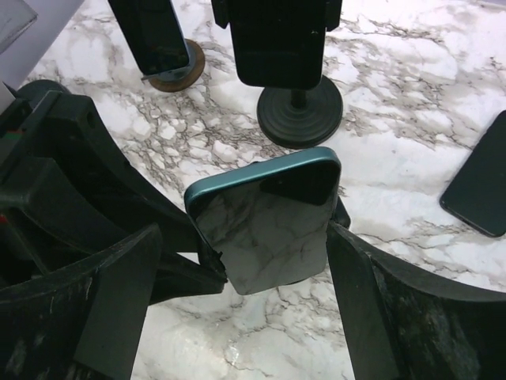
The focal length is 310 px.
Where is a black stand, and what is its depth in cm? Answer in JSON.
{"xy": [297, 119], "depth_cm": 39.6}
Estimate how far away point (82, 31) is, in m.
0.53
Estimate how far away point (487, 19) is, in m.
0.41
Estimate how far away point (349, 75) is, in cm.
42.0
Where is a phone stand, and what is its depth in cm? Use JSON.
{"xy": [171, 61], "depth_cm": 40.8}
